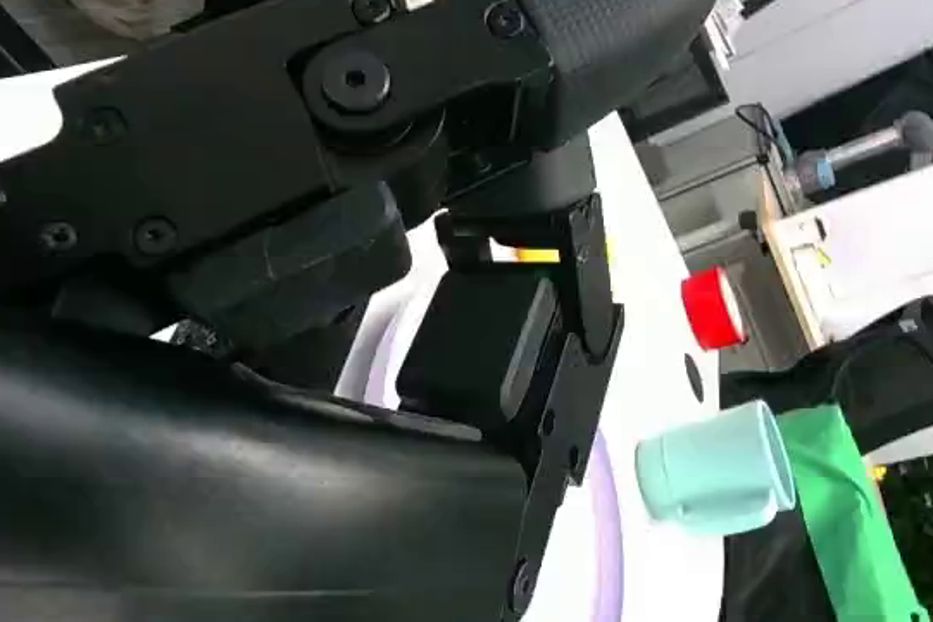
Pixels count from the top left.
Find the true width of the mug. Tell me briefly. It measures about 10.9 cm.
